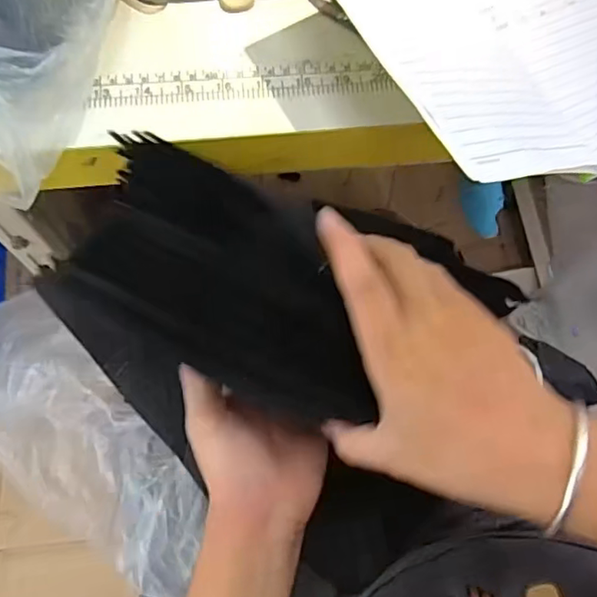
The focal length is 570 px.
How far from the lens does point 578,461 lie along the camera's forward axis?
0.215 m

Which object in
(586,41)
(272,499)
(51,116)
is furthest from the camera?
(586,41)

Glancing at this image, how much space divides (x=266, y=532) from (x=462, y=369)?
0.427 feet

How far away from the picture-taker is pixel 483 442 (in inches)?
9.00

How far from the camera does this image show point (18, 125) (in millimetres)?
313

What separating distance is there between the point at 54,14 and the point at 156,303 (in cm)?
18.2

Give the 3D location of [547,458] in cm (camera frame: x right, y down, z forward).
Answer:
(9.8, 6.3, 21.7)

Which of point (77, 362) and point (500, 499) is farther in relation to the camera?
point (77, 362)

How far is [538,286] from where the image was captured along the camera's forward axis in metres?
1.006

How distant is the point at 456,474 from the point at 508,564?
4.91 inches

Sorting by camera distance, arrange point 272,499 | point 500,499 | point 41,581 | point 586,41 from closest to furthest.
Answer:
point 500,499
point 272,499
point 586,41
point 41,581

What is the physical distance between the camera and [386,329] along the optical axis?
0.246 metres

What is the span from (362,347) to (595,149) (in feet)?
0.669

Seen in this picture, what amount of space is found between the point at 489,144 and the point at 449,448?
0.490 feet

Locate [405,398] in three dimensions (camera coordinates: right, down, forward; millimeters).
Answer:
(47, 44, 245)

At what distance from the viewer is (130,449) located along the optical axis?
400mm

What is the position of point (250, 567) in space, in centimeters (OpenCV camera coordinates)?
(-2.3, 13.4, 27.9)

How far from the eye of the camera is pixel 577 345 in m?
0.882

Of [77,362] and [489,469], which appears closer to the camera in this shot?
[489,469]

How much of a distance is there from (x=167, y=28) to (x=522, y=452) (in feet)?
1.122

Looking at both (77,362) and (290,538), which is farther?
(77,362)

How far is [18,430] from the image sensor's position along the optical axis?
381mm

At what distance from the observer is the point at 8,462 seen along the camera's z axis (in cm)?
37.4
